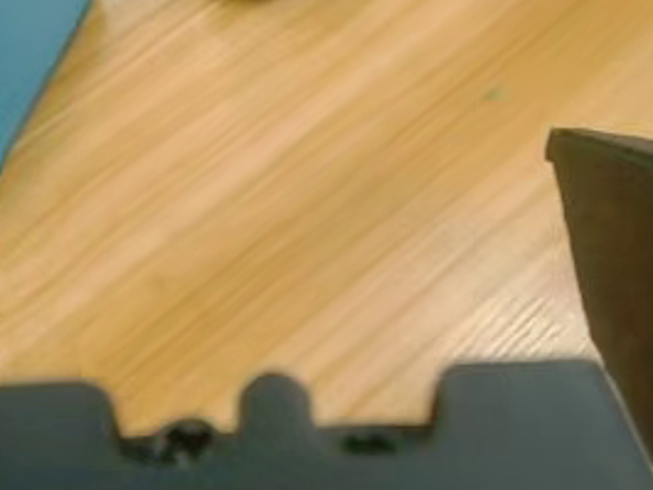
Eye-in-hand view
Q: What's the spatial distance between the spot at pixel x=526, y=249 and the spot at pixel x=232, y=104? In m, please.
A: 0.161 m
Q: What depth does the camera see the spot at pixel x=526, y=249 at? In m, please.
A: 0.355 m
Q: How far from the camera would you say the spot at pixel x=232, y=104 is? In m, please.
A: 0.373 m
